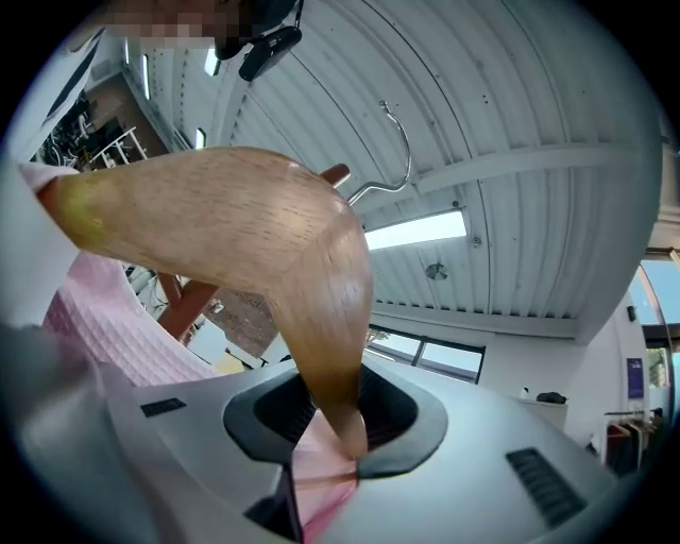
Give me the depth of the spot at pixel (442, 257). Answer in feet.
around 4.9 feet

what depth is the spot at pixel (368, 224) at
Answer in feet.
around 5.7 feet

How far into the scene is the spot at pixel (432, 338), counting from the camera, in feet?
around 7.2 feet

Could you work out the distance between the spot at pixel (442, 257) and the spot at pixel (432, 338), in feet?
around 4.6 feet

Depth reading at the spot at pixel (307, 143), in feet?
around 4.3 feet

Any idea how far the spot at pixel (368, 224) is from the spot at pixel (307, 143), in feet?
around 3.5 feet

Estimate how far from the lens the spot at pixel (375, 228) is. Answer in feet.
around 4.3 feet

